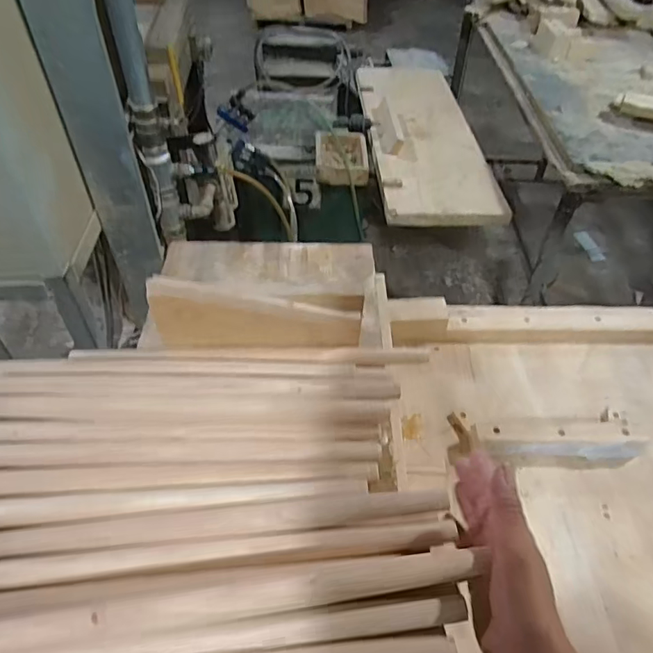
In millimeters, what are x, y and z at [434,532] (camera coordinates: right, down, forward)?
(91, 174, 423)

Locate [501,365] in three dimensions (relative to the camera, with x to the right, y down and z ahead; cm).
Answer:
(28.2, 6.3, 80.5)

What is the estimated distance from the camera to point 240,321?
57.0 centimetres

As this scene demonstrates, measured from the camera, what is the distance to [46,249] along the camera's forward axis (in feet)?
2.661

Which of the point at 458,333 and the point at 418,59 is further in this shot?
the point at 418,59

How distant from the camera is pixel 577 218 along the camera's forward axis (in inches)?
99.13

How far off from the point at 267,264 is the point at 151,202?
1.540 feet

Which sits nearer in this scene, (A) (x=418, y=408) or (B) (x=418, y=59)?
(A) (x=418, y=408)

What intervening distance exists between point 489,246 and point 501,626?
2.129m

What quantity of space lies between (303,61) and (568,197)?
1.242m

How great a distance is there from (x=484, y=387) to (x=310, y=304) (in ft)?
1.217

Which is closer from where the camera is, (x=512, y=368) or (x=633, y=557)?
(x=633, y=557)

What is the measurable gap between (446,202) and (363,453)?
1.016 metres

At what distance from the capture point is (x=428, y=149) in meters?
1.539

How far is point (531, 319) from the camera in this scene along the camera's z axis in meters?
0.833

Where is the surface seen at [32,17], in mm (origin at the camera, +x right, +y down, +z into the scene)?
(-441, -463, 749)

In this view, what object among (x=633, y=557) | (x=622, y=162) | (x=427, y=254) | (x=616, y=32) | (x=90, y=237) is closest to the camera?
(x=633, y=557)

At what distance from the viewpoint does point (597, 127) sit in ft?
4.226

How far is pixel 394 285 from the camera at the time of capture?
2.327 meters

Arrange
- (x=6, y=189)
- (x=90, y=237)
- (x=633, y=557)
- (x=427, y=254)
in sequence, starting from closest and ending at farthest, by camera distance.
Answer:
1. (x=633, y=557)
2. (x=6, y=189)
3. (x=90, y=237)
4. (x=427, y=254)

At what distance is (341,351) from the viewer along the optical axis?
0.577 metres

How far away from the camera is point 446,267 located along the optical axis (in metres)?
2.360

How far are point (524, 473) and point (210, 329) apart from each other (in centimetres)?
46.7
